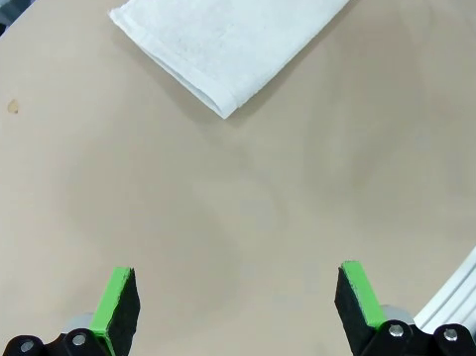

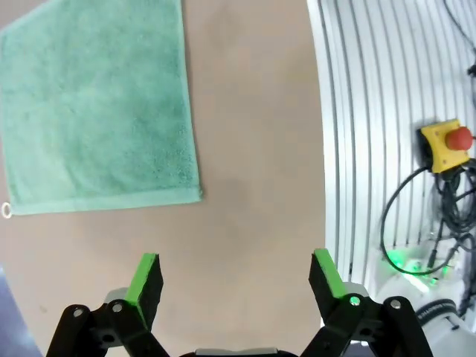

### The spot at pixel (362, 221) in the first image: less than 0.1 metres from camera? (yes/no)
No

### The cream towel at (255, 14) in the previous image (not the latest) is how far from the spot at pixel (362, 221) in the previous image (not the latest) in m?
0.251 metres

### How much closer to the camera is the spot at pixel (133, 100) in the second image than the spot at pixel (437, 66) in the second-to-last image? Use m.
0.065 metres

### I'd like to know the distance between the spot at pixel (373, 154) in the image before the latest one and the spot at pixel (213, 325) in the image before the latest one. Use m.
0.245 metres

